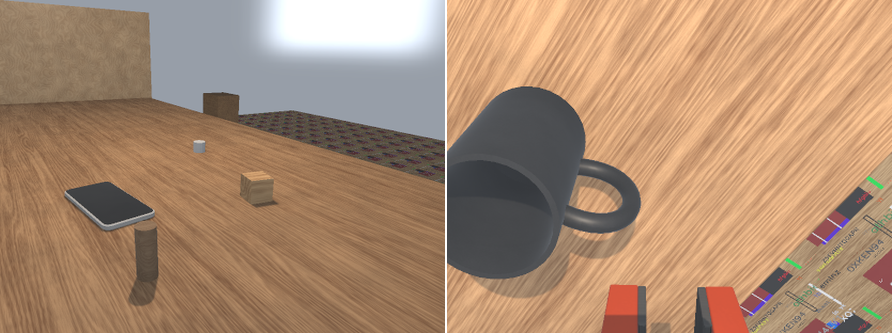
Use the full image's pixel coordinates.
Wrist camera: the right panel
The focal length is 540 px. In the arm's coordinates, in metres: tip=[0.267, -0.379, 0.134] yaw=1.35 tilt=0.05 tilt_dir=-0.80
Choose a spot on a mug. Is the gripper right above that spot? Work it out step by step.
Mug: pixel (504, 203)
Spot straight below the gripper: (663, 113)
Error right in the image ~ -0.090 m
Error up in the image ~ -0.046 m
Image right, in the arm's axes = (cos(yaw), sin(yaw)) = (cos(1.35), sin(1.35)) = (0.219, 0.976)
Image up, in the arm's axes = (-sin(yaw), cos(yaw)) = (-0.976, 0.219)
Move = error right * image right + error up * image up = -0.090 * (0.219, 0.976) + (-0.046) * (-0.976, 0.219) = (0.025, -0.098) m
Target = tip + move = (0.267, -0.379) + (0.025, -0.098) = (0.292, -0.477) m
Distance to move = sqrt(0.025**2 + (-0.098)**2) = 0.101 m
Lined up (within 0.02 m)? 0.101 >= 0.02, so no
